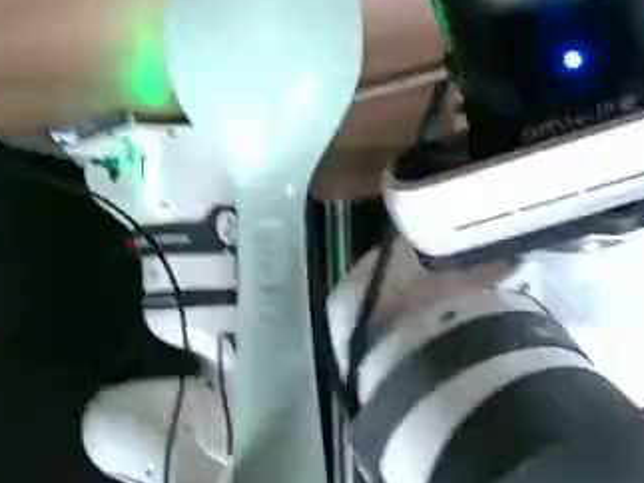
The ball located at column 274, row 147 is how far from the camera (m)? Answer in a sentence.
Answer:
There isn't a ball in this view.
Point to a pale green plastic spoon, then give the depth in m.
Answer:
column 268, row 76, 0.159 meters
